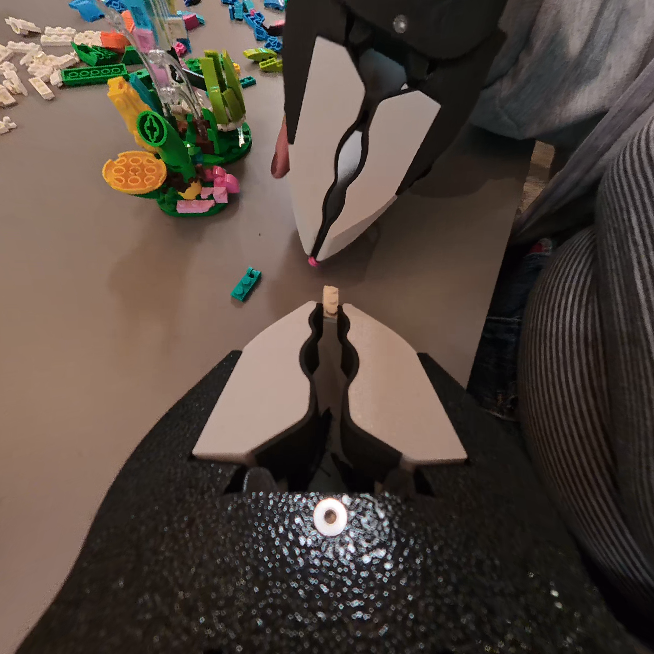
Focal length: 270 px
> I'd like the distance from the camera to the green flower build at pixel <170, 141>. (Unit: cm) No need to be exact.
About 15 centimeters
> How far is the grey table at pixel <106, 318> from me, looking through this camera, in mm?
About 154 millimeters
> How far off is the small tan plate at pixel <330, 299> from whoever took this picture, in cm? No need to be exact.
About 14 centimeters
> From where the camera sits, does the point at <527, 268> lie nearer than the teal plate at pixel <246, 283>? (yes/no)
No
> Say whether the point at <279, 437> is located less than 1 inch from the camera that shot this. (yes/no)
No
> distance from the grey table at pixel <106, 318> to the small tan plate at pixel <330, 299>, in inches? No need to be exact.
About 5 inches
